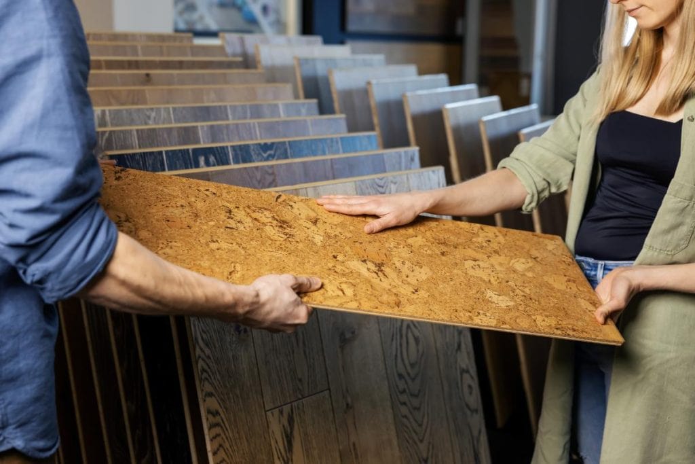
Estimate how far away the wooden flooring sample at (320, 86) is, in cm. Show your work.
Edge pixels: (295, 69), (385, 64)
Real span ≈ 39.4 cm
Apparent span = √((385 − 295)² + (69 − 64)²) = 90 px
Focal length ≈ 770 px
Distance from the camera = focal length × real span ÷ apparent span = 770 × 39.4 ÷ 90 = 337.1 cm
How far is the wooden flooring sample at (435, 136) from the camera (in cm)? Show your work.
Edge pixels: (446, 86), (446, 181)
Real span ≈ 37.6 cm
Apparent span = 181 − 86 = 95 px
Distance from the camera = focal length × real span ÷ apparent span = 770 × 37.6 ÷ 95 = 304.8 cm
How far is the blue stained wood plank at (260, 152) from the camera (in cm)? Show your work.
Edge pixels: (231, 155), (288, 149)
Real span ≈ 15.3 cm
Apparent span = √((288 − 231)² + (155 − 149)²) = 57 px
Distance from the camera = focal length × real span ÷ apparent span = 770 × 15.3 ÷ 57 = 206.7 cm
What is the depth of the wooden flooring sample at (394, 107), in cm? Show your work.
Edge pixels: (367, 84), (449, 84)
Real span ≈ 32.6 cm
Apparent span = 449 − 367 = 82 px
Distance from the camera = focal length × real span ÷ apparent span = 770 × 32.6 ÷ 82 = 306.1 cm
